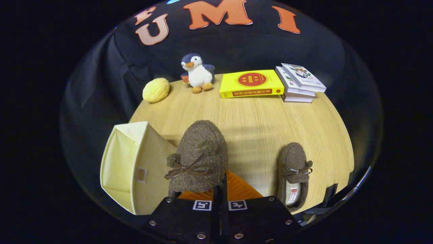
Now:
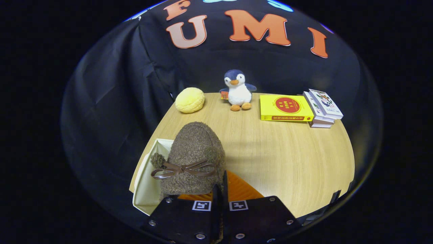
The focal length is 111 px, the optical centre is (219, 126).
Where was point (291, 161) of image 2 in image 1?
[255, 141]
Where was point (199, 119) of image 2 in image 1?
[164, 106]
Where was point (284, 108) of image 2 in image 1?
[247, 82]
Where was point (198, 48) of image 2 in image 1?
[163, 42]
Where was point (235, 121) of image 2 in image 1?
[195, 102]
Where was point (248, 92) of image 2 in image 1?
[207, 72]
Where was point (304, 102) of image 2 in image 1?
[273, 75]
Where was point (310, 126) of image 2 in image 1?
[283, 100]
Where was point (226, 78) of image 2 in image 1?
[182, 63]
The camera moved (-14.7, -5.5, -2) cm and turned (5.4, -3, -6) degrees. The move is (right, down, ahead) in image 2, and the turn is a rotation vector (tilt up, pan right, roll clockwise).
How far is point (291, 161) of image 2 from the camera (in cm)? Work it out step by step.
Same point in image 1: (255, 141)
Lens distortion: too large to triangulate
Depth by eye ≈ 33.4 cm
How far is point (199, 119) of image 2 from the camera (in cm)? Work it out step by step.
Same point in image 1: (164, 106)
Lens distortion: too large to triangulate
Depth by eye ≈ 55.4 cm
